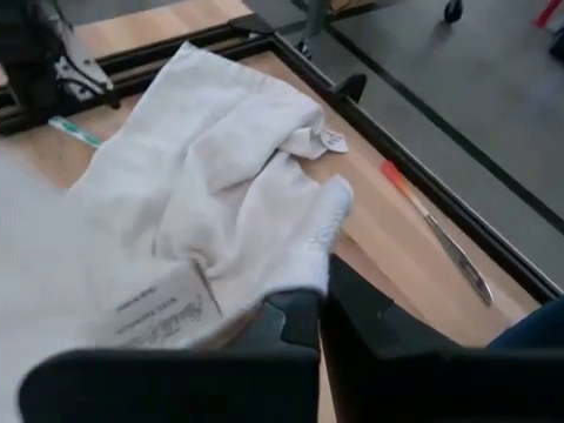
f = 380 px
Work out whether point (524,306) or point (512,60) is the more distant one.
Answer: Point (512,60)
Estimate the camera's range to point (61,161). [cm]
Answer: 48.1 cm
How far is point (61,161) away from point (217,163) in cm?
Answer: 19.6 cm
